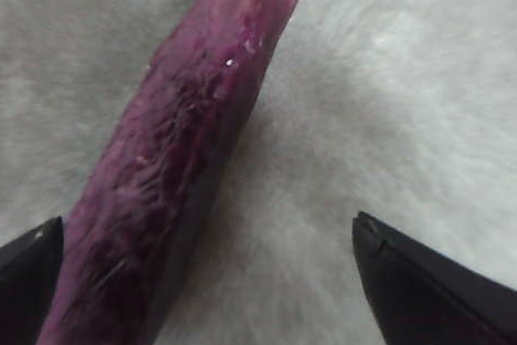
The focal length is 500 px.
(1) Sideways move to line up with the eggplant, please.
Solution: left: 0.9 centimetres
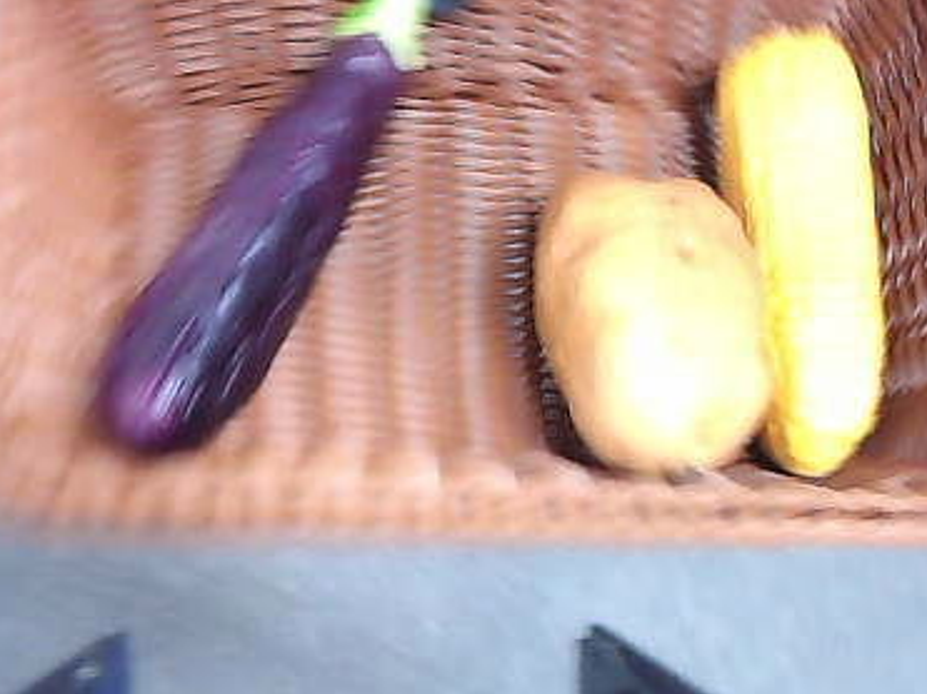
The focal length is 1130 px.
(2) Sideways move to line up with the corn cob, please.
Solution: right: 13.5 centimetres
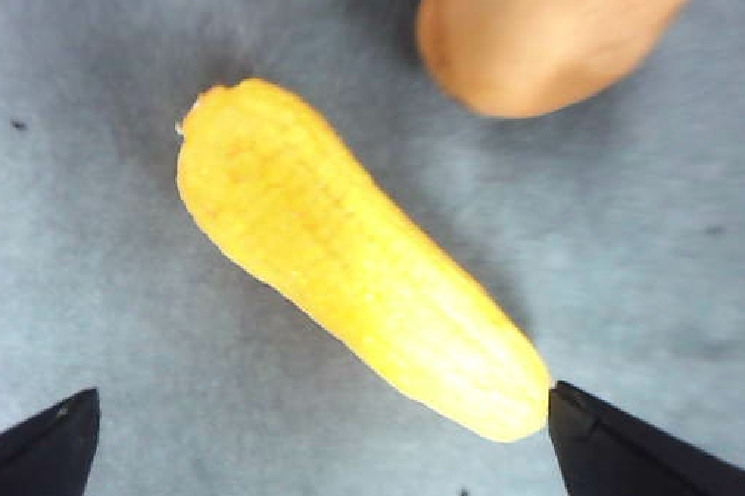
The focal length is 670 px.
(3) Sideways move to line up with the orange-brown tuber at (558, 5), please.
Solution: right: 5.3 centimetres
